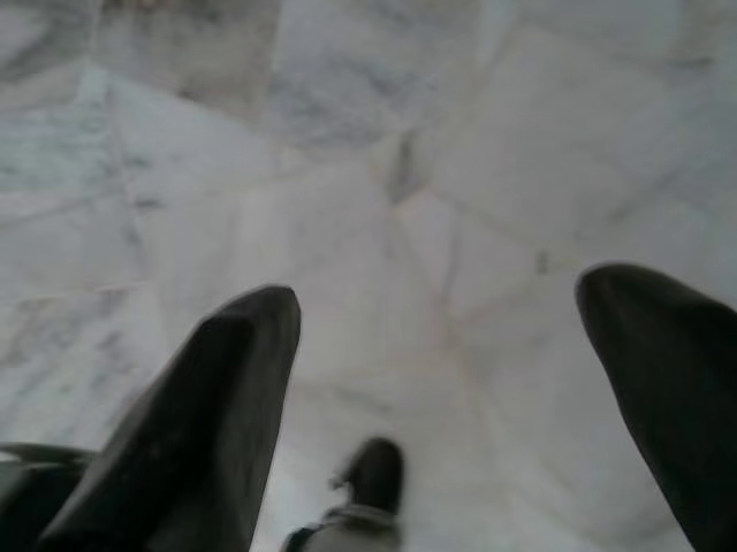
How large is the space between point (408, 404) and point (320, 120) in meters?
0.46

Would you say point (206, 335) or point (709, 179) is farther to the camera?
point (709, 179)

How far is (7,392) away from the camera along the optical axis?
71.5 cm

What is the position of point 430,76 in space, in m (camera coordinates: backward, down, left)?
(-0.771, -0.312, -0.097)

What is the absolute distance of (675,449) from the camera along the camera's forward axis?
72 mm

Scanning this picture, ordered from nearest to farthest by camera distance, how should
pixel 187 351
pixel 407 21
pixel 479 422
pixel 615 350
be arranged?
pixel 187 351 → pixel 615 350 → pixel 479 422 → pixel 407 21

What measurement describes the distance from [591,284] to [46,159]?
97.8 cm

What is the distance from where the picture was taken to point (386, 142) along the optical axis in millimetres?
728

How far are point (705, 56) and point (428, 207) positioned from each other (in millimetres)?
600

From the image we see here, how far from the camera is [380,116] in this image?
74.0 cm

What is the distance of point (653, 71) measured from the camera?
844mm

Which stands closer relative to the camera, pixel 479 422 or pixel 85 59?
pixel 479 422

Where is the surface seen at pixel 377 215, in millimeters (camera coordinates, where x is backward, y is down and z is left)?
(-701, -76, -9)

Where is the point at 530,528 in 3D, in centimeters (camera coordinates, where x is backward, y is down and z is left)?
(-61.2, 34.4, -20.9)

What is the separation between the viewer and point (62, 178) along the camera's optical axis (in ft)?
2.67

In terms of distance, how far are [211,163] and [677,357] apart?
31.24 inches

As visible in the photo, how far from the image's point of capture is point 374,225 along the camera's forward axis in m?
0.70

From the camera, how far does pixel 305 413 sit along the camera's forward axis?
2.167 ft

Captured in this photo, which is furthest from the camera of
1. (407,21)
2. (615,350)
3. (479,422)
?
(407,21)

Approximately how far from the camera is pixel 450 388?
2.131ft

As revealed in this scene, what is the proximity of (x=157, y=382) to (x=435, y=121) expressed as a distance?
741mm

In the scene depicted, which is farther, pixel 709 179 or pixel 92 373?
pixel 709 179

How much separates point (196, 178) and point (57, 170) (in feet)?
0.88
